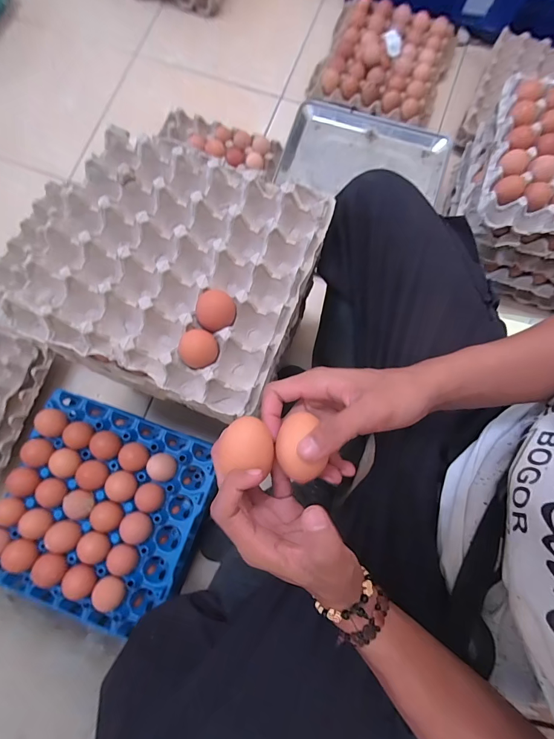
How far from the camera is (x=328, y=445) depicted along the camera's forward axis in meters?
0.24

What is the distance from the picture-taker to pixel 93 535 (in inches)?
18.21

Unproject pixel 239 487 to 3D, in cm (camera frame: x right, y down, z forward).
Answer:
(-2.6, 8.3, 23.4)

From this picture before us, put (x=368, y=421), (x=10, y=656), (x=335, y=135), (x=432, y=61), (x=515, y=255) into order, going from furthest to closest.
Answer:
(x=432, y=61)
(x=335, y=135)
(x=515, y=255)
(x=10, y=656)
(x=368, y=421)

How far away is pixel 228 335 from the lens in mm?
377

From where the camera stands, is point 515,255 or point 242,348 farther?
point 515,255

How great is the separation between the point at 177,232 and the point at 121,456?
0.31 m

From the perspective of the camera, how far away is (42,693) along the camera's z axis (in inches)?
14.86

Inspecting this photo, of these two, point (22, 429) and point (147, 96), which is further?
point (147, 96)

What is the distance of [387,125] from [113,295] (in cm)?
70.6

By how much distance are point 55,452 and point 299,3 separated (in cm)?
128.1

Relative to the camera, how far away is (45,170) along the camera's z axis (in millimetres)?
852

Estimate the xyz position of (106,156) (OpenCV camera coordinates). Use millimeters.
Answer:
(-218, -268, 451)

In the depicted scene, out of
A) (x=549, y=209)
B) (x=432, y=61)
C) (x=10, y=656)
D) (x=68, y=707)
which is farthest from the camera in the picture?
(x=432, y=61)

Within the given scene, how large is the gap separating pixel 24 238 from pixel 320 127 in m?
0.66

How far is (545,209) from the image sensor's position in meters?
0.59

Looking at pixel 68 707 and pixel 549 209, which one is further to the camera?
pixel 549 209

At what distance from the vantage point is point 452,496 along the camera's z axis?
1.166 feet

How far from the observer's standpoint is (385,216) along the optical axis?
1.528ft

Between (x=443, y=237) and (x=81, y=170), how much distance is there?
0.87m

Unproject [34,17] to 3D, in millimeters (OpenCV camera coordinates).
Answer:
(-655, -940, 969)

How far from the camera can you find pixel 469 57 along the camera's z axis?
90.2cm

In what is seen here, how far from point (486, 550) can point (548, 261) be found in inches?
23.10
